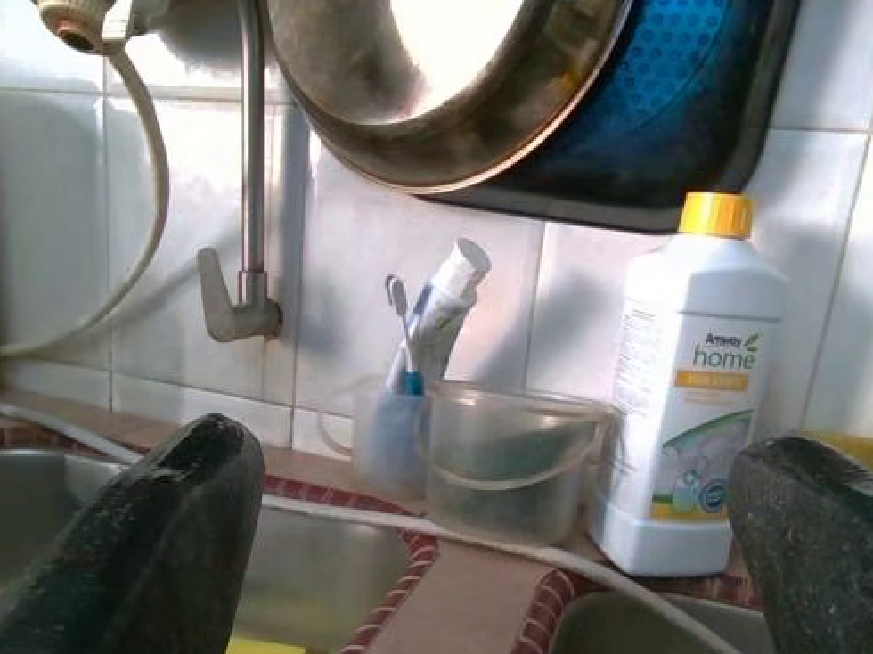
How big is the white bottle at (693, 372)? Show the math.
Real span ~ 22.7 cm
Opposite edges: (663, 575), (720, 194)
Span in the image = sqrt((720 - 663)**2 + (575 - 194)**2) = 385 px
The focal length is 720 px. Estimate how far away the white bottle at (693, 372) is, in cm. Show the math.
Distance from the camera = focal length * real span / span in the image = 720 * 22.7 / 385 = 42.5 cm
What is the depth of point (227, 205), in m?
0.583
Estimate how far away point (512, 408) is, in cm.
43.9
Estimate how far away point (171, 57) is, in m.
0.574
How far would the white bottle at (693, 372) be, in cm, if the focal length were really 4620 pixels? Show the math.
Distance from the camera = focal length * real span / span in the image = 4620 * 22.7 / 385 = 272.4 cm
